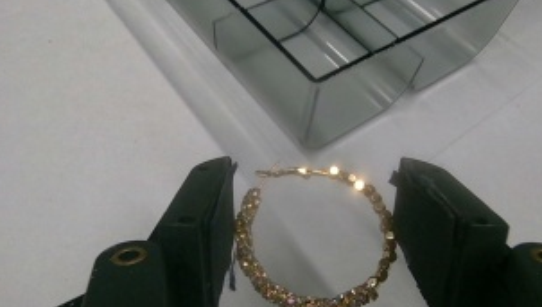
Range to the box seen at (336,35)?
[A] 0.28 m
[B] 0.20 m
B
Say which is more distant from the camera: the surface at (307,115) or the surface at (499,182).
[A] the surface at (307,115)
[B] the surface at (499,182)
B
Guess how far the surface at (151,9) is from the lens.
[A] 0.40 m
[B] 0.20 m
B
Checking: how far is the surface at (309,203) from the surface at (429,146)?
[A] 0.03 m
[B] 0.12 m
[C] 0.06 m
C
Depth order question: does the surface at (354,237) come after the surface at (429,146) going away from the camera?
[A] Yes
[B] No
B
